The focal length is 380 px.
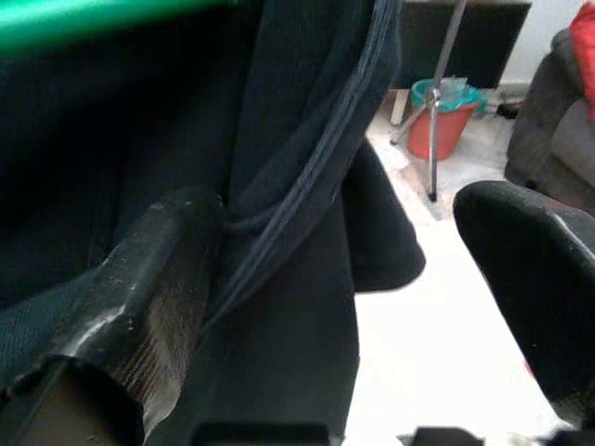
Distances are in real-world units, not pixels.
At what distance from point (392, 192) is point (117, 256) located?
0.386 feet

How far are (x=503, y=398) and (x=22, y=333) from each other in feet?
3.08

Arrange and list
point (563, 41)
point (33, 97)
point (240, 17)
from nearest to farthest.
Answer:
point (33, 97), point (240, 17), point (563, 41)

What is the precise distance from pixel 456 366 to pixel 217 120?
891 millimetres

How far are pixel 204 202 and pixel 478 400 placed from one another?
89.8 centimetres

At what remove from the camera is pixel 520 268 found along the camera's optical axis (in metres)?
0.08

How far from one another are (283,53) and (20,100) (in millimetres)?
59

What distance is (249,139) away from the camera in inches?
3.86

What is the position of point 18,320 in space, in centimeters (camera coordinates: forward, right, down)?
(8.1, -6.1, 2.2)

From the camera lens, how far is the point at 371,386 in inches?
31.64

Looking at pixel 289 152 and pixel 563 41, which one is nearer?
pixel 289 152

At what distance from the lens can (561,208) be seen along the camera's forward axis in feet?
0.23

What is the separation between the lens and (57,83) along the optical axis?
8.2cm

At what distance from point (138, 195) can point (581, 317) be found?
0.11m

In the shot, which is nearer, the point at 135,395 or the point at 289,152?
the point at 135,395

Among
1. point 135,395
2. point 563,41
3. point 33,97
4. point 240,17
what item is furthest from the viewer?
point 563,41

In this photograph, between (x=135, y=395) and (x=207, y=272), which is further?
(x=207, y=272)

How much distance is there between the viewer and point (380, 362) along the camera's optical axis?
32.92 inches

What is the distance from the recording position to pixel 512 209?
8.0cm

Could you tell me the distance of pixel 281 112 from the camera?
9.7 centimetres

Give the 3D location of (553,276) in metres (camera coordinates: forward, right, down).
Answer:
(0.066, 0.045, 0.010)

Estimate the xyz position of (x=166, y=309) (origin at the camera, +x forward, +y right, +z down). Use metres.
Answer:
(0.063, -0.022, 0.015)

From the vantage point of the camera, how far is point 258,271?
0.09m
